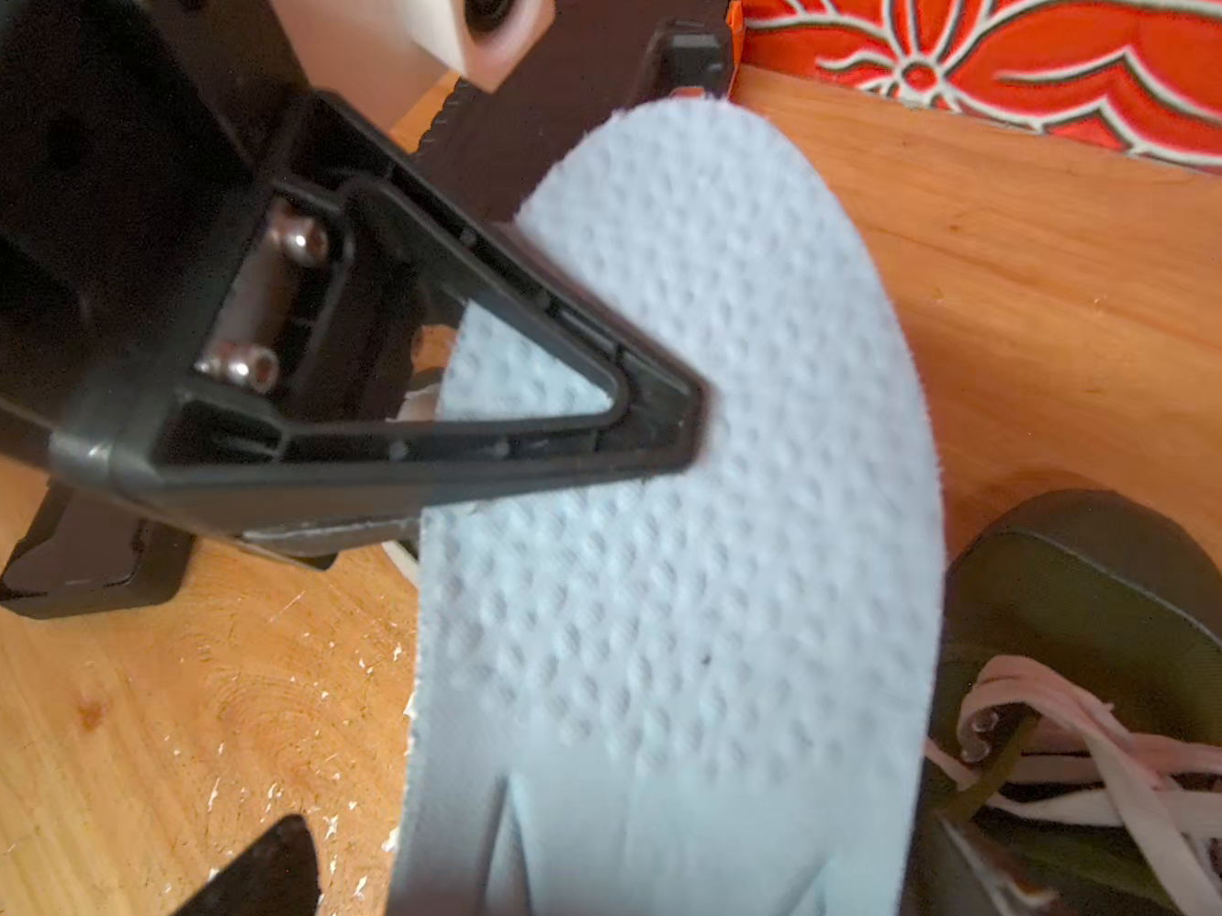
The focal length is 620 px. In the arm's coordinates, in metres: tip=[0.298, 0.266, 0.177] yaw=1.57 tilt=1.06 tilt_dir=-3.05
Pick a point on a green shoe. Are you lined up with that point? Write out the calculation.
Green shoe: at (1125, 848)
Going straight down, the gripper lands at: (623, 845)
Offset right in the picture ~ 0.109 m
Offset up in the picture ~ 0.006 m
Picture right, in the arm's axes = (cos(yaw), sin(yaw)) = (cos(1.57), sin(1.57)) = (0.001, 1.000)
Picture up, in the arm's axes = (-sin(yaw), cos(yaw)) = (-1.000, 0.001)
Move = offset right * picture right + offset up * picture up = 0.109 * (0.001, 1.000) + 0.006 * (-1.000, 0.001) = (-0.006, 0.109) m
Target = tip + move = (0.298, 0.266) + (-0.006, 0.109) = (0.292, 0.375) m
Length of the move = sqrt((-0.006)**2 + 0.109**2) = 0.109 m
Lined up (within 0.02 m)? 0.109 >= 0.02, so no
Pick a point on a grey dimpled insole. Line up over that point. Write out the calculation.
Grey dimpled insole: at (678, 638)
Going straight down, the gripper lands at: (623, 845)
Offset right in the picture ~ 0.011 m
Offset up in the picture ~ 0.023 m
Picture right, in the arm's axes = (cos(yaw), sin(yaw)) = (cos(1.57), sin(1.57)) = (0.001, 1.000)
Picture up, in the arm's axes = (-sin(yaw), cos(yaw)) = (-1.000, 0.001)
Move = offset right * picture right + offset up * picture up = 0.011 * (0.001, 1.000) + 0.023 * (-1.000, 0.001) = (-0.023, 0.011) m
Target = tip + move = (0.298, 0.266) + (-0.023, 0.011) = (0.275, 0.277) m
Length of the move = sqrt((-0.023)**2 + 0.011**2) = 0.025 m
Lined up before the move (within 0.02 m)? 0.025 >= 0.02, so no
